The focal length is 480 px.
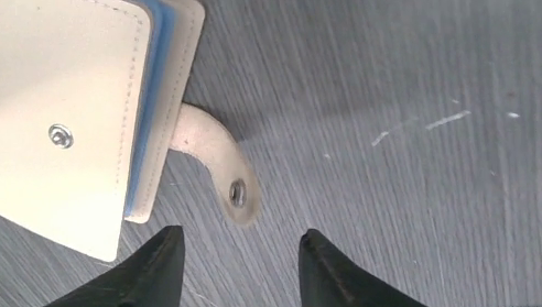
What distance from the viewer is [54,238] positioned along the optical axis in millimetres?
187

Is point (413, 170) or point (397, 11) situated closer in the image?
point (397, 11)

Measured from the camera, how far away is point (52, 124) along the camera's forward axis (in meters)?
0.160

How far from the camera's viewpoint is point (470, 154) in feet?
0.653

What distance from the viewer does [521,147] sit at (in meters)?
0.197

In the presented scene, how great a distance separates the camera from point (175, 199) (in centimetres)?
21.0

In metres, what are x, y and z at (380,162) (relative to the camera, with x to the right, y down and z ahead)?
(0.045, 0.004, 0.201)

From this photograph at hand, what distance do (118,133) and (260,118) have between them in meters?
0.058

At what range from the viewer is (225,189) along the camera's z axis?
18.2 centimetres

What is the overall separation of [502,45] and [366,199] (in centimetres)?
8.0

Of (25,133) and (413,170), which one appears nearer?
(25,133)

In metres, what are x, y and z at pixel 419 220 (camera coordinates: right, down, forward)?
(0.066, 0.030, 0.216)

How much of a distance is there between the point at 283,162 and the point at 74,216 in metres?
0.086

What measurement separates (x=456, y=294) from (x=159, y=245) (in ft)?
0.584

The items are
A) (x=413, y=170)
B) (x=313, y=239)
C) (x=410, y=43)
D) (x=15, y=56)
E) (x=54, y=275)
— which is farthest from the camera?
(x=54, y=275)

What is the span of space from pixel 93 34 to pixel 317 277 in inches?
3.74

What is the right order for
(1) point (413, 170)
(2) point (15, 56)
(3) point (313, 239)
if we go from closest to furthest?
(3) point (313, 239) < (2) point (15, 56) < (1) point (413, 170)

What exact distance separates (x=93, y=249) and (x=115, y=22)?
0.308 feet

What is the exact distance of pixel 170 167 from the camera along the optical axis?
0.201 meters

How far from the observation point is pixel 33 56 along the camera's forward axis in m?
0.150

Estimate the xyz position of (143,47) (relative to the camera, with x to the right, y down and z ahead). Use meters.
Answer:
(-0.037, -0.031, 0.139)

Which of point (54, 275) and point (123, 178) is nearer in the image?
point (123, 178)

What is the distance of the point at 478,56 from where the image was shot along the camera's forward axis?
178 mm
